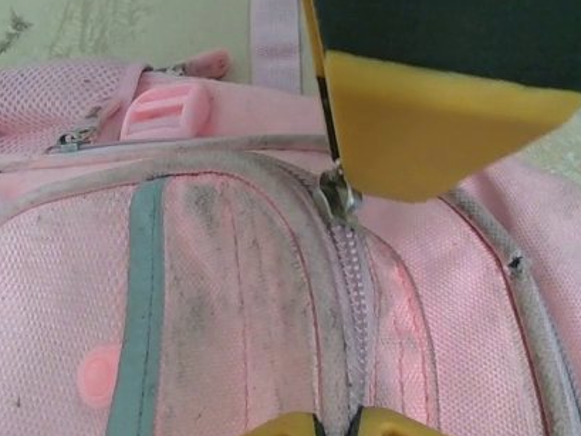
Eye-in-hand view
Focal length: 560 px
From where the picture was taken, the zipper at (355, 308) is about 10 centimetres away.
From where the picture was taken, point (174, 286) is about 13 centimetres away.
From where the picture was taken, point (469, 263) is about 12 centimetres away.
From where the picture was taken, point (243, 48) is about 30 centimetres away.
